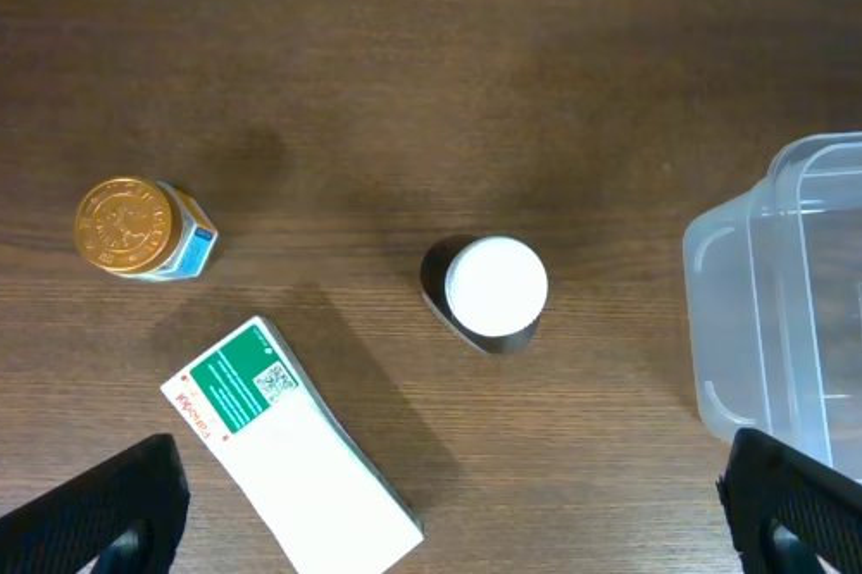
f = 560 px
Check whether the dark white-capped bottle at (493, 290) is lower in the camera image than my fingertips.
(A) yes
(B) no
(B)

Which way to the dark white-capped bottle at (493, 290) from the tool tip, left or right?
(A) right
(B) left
(A)

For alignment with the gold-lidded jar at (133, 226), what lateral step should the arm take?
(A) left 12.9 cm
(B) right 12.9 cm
(A)

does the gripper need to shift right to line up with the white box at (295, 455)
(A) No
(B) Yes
(A)

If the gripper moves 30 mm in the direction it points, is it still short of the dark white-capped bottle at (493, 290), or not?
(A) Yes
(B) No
(A)

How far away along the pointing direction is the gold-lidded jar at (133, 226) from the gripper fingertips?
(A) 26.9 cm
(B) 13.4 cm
(B)

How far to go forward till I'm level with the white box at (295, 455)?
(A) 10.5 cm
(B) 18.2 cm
(A)

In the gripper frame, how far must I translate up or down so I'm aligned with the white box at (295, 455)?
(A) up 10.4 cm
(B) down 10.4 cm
(B)

